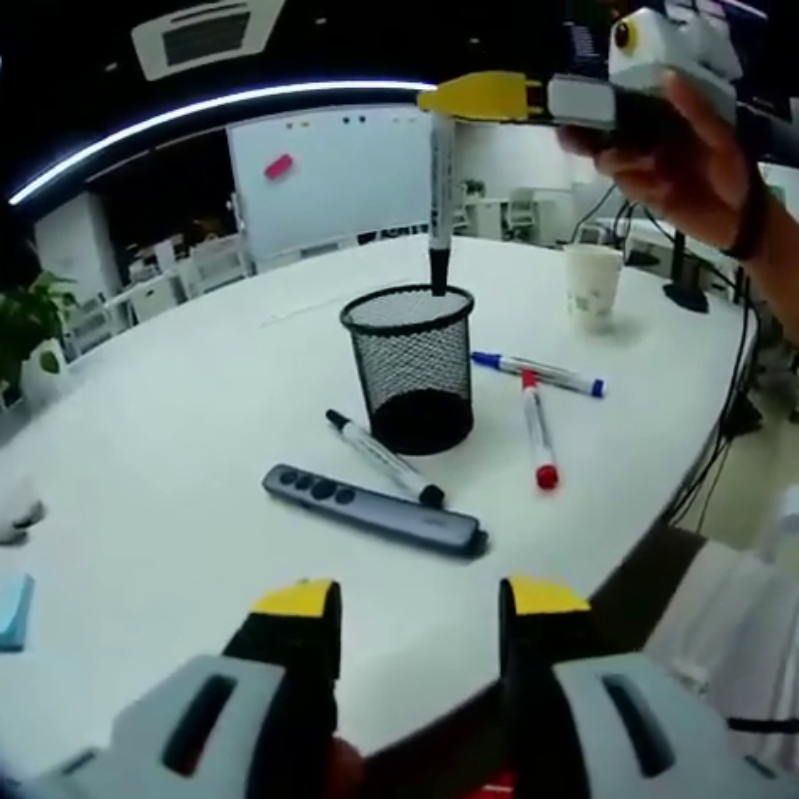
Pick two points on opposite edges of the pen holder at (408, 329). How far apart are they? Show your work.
Real size ≈ 7.2 cm
Edges: (358, 370), (469, 370)
Size in the image = 469 - 358 = 111 px
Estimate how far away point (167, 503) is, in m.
0.23
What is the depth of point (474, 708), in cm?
11.9
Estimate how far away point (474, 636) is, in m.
0.14
